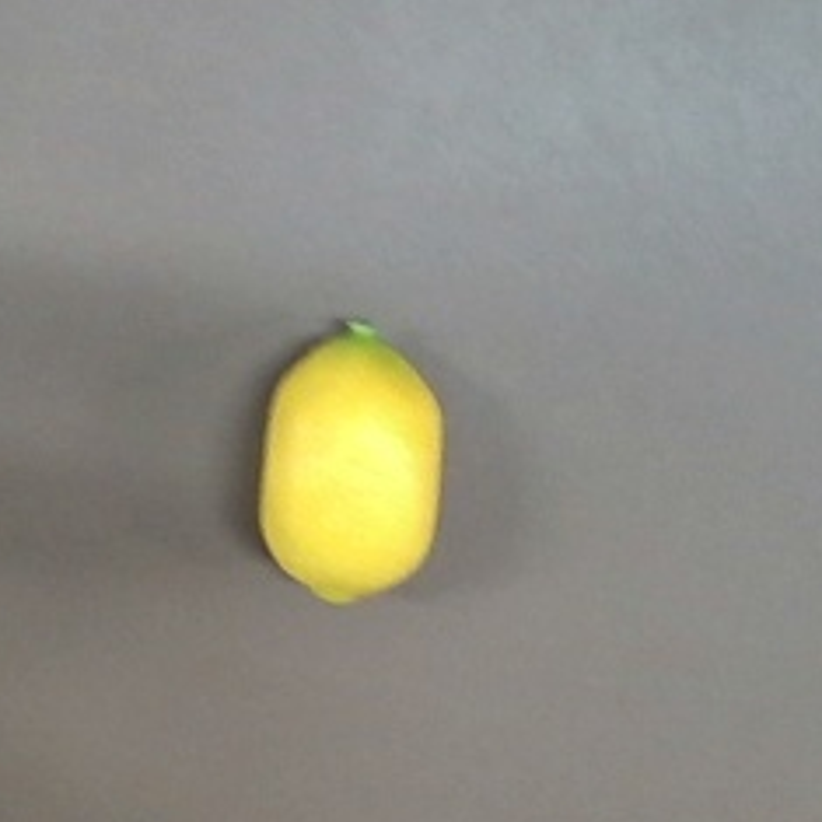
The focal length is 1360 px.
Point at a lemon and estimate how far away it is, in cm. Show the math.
Position in the image: (351, 438)
Edges: (344, 603), (359, 324)
Span in pixels = √((359 − 344)² + (603 − 324)²) = 279 px
Physical span ≈ 9.2 cm
Distance from the camera = focal length × physical span ÷ span in pixels = 1360 × 9.2 ÷ 279 = 44.8 cm
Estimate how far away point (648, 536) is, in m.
0.478
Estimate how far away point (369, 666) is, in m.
0.493
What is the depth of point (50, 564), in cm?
49.8
